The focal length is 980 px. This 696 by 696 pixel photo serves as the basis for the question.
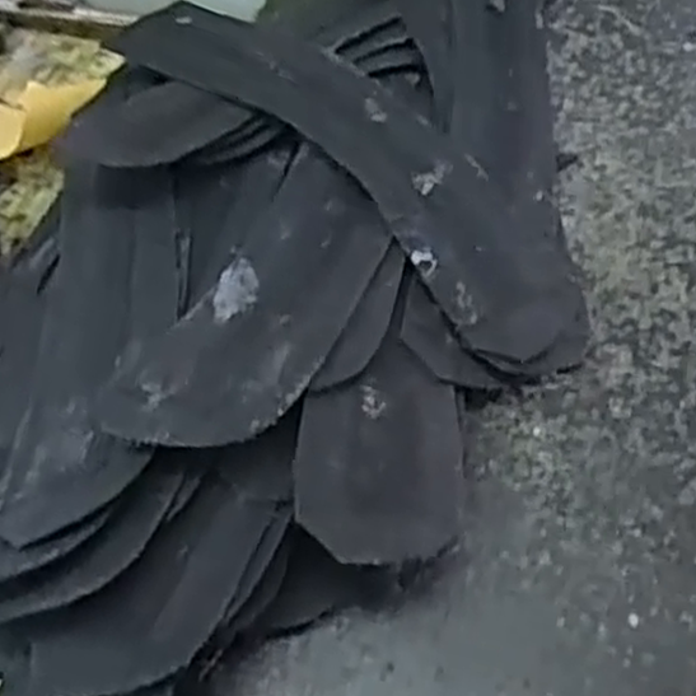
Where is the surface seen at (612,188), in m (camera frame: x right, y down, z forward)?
(0.077, -0.046, 0.279)

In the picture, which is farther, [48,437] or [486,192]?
[486,192]

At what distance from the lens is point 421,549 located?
19.6cm

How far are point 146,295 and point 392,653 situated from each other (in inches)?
3.99

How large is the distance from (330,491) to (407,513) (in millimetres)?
17

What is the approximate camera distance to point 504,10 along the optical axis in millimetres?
316

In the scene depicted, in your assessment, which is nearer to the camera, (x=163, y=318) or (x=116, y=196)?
(x=163, y=318)

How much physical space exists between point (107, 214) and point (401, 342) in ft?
0.294

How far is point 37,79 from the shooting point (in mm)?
359

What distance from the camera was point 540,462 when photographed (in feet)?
0.741

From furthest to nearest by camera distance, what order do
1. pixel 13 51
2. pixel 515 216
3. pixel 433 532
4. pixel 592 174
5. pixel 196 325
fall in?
pixel 13 51, pixel 592 174, pixel 515 216, pixel 196 325, pixel 433 532

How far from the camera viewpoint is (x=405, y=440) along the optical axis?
0.212 m

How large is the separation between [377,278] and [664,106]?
0.126 meters

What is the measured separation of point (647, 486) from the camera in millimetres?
219

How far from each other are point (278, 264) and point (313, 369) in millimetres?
35

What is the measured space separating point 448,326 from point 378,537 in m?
0.062

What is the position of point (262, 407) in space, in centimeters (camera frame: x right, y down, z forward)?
(-1.7, 1.3, 20.4)

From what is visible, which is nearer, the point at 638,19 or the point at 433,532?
the point at 433,532

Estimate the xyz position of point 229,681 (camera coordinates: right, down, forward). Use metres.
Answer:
(-0.024, 0.068, 0.198)

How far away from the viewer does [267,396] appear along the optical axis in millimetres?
207

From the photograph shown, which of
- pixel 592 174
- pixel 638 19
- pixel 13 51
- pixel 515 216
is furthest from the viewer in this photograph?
pixel 13 51

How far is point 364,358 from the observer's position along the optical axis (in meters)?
0.220

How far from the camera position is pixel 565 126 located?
29.6cm
